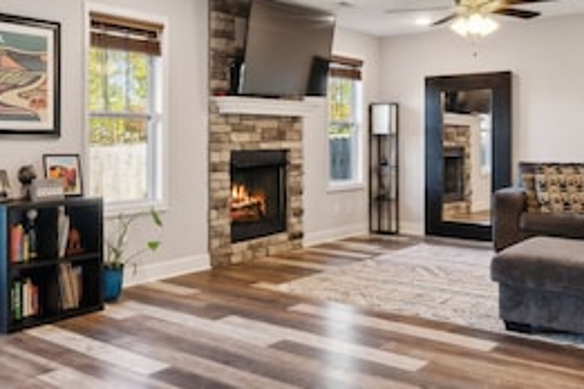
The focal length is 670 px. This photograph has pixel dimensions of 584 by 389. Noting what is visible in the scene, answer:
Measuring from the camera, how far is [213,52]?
6163mm

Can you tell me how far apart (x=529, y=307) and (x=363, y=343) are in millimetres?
1064

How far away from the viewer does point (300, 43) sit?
6.78 metres

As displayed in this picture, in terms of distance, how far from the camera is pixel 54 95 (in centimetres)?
466

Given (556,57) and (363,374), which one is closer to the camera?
(363,374)

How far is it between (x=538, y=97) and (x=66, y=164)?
5.42 m

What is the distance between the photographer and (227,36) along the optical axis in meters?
6.32

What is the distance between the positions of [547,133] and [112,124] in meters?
4.91

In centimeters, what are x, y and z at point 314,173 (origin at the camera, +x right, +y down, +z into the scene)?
(20, -25, 781)

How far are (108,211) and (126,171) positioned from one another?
0.43m

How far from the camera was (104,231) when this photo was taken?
16.1ft

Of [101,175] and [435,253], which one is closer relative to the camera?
[101,175]

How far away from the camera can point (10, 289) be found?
13.2 feet

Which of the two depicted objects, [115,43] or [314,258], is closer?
[115,43]

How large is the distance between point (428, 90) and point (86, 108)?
4.89 metres

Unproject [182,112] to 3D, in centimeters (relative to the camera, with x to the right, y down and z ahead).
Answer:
(-99, -73, 586)

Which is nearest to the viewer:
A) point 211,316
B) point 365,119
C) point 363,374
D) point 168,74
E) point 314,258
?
point 363,374

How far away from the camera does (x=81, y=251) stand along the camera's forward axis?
4.60 meters

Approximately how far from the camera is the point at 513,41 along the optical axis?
8078mm

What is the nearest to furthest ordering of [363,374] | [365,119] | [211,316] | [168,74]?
[363,374]
[211,316]
[168,74]
[365,119]

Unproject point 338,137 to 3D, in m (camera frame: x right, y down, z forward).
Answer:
(0.51, -0.71, 8.42)

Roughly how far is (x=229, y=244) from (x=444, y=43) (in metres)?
3.90

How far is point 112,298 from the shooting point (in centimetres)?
492
